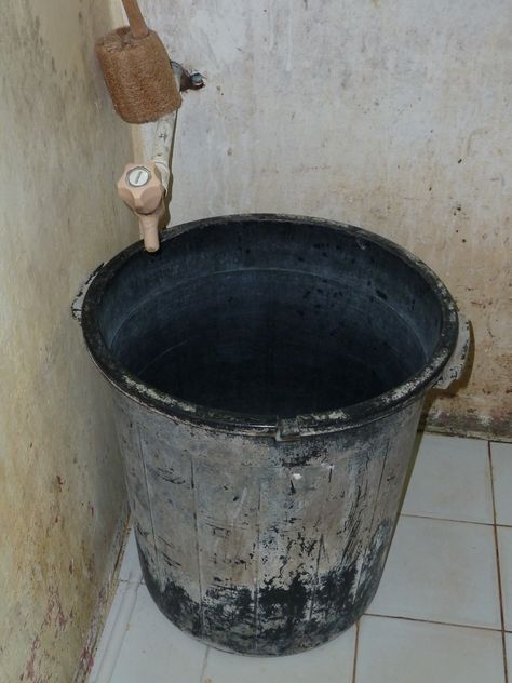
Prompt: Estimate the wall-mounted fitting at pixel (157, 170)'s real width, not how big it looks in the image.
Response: approx. 0.05 m

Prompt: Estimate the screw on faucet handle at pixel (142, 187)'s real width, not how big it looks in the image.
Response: approx. 0.05 m

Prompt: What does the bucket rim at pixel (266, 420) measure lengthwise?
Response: approx. 0.42 m

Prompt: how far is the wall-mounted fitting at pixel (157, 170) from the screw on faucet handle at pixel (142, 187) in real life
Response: approx. 0.09 m

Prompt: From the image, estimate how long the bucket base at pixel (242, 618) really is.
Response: approx. 0.27 m

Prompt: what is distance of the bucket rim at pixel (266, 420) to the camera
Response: approx. 1.41 m

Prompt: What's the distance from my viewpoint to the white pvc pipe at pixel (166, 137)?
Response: approx. 1.72 m

